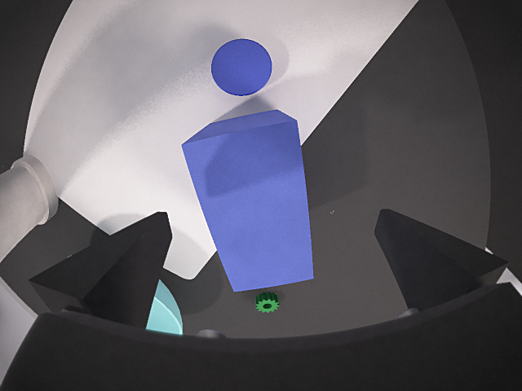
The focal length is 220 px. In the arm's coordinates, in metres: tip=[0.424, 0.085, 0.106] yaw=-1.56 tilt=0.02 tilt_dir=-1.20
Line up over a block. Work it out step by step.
Block: pixel (254, 197)
Spot straight below the gripper: (273, 201)
Offset right in the picture ~ -0.010 m
Offset up in the picture ~ 0.003 m
Picture right, in the arm's axes = (cos(yaw), sin(yaw)) = (cos(-1.56), sin(-1.56)) = (0.011, -1.000)
Picture up, in the arm's axes = (-sin(yaw), cos(yaw)) = (1.000, 0.011)
Move = offset right * picture right + offset up * picture up = -0.010 * (0.011, -1.000) + 0.003 * (1.000, 0.011) = (0.003, 0.010) m
Target = tip + move = (0.424, 0.085) + (0.003, 0.010) = (0.427, 0.095) m
Distance to move = sqrt(0.003**2 + 0.010**2) = 0.010 m
Already lined up (within 0.02 m)? 0.010 < 0.02, so yes
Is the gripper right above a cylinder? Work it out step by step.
Cylinder: pixel (241, 67)
Spot straight below the gripper: (273, 201)
Offset right in the picture ~ -0.018 m
Offset up in the picture ~ 0.073 m
Picture right, in the arm's axes = (cos(yaw), sin(yaw)) = (cos(-1.56), sin(-1.56)) = (0.011, -1.000)
Picture up, in the arm's axes = (-sin(yaw), cos(yaw)) = (1.000, 0.011)
Move = offset right * picture right + offset up * picture up = -0.018 * (0.011, -1.000) + 0.073 * (1.000, 0.011) = (0.073, 0.019) m
Target = tip + move = (0.424, 0.085) + (0.073, 0.019) = (0.497, 0.104) m
Distance to move = sqrt(0.073**2 + 0.019**2) = 0.075 m
Lined up (within 0.02 m)? 0.075 >= 0.02, so no
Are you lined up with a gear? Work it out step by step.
Gear: pixel (267, 299)
Spot straight below the gripper: (273, 201)
Offset right in the picture ~ 0.006 m (as if seen from straight overhead; perspective puts the point's pixel left of the landing spot)
Offset up in the picture ~ -0.175 m
Picture right, in the arm's axes = (cos(yaw), sin(yaw)) = (cos(-1.56), sin(-1.56)) = (0.011, -1.000)
Picture up, in the arm's axes = (-sin(yaw), cos(yaw)) = (1.000, 0.011)
Move = offset right * picture right + offset up * picture up = 0.006 * (0.011, -1.000) + (-0.175) * (1.000, 0.011) = (-0.175, -0.008) m
Target = tip + move = (0.424, 0.085) + (-0.175, -0.008) = (0.249, 0.077) m
Distance to move = sqrt((-0.175)**2 + (-0.008)**2) = 0.175 m
Lined up (within 0.02 m)? 0.175 >= 0.02, so no
